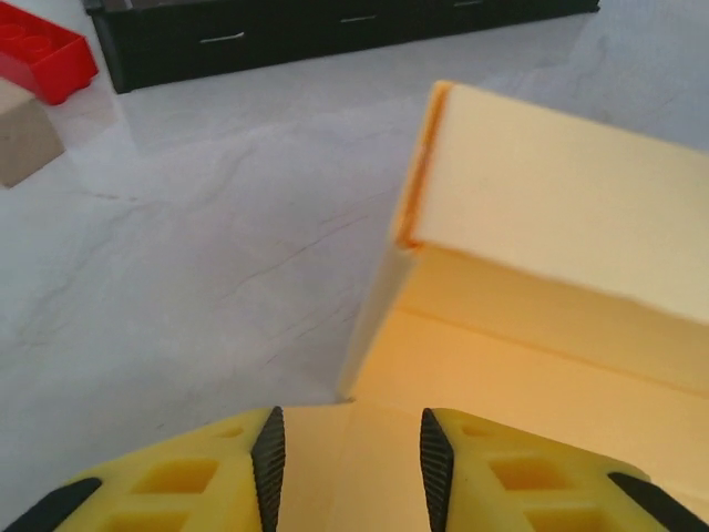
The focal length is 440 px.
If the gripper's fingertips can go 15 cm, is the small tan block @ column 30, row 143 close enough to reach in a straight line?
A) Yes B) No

B)

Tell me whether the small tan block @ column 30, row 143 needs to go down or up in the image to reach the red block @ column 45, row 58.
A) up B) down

A)

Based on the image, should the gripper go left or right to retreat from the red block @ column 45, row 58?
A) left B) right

B)

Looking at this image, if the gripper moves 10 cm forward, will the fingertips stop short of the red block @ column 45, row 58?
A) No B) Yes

B)

